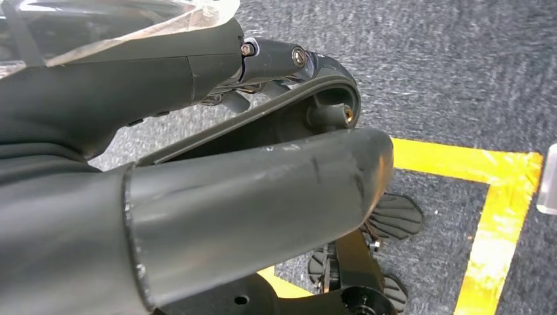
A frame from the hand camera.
Q1. Find which of the spot at pixel <374, 219> and the spot at pixel <317, 264> lies farther from the camera.
A. the spot at pixel <374, 219>
B. the spot at pixel <317, 264>
A1. B. the spot at pixel <317, 264>

Q2. Give the 3D distance separating the spot at pixel <317, 264> and the spot at pixel <374, 219>.
A. 195 millimetres
B. 759 millimetres
C. 385 millimetres
D. 99 millimetres
A2. A. 195 millimetres

